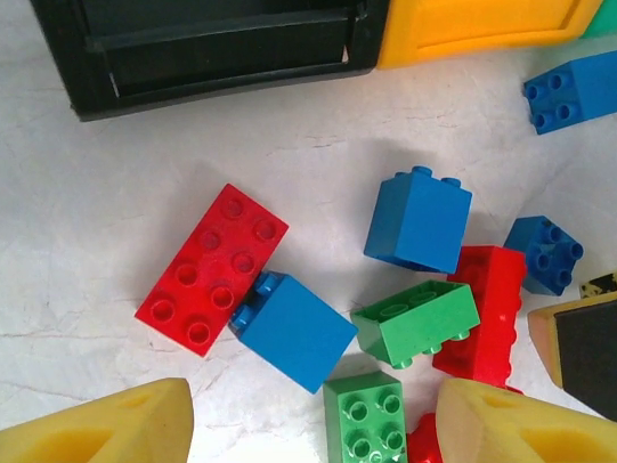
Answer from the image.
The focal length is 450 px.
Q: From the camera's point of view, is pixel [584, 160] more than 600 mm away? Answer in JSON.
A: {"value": false}
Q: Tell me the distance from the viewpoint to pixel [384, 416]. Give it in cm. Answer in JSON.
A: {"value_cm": 19.8}
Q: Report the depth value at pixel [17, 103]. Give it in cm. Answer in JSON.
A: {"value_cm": 17.7}
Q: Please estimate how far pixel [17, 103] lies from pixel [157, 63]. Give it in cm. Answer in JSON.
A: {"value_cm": 6.8}
